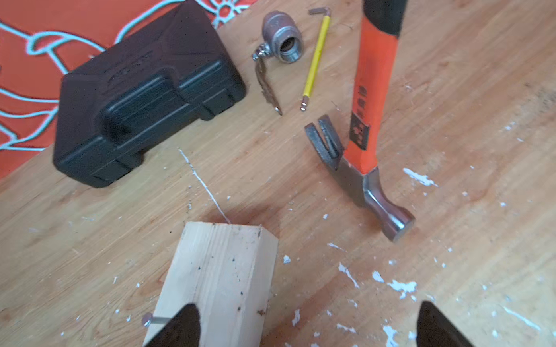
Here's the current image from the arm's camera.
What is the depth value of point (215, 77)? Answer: approx. 32.3 cm
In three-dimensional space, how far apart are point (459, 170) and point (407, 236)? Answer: approx. 7.4 cm
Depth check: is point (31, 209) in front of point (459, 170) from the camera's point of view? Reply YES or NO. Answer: NO
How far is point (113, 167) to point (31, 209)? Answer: approx. 16.7 cm
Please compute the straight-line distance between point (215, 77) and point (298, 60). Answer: approx. 11.6 cm
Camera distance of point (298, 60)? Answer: approx. 36.4 cm
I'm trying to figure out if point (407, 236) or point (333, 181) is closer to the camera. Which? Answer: point (407, 236)
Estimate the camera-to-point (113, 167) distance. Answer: approx. 35.8 cm
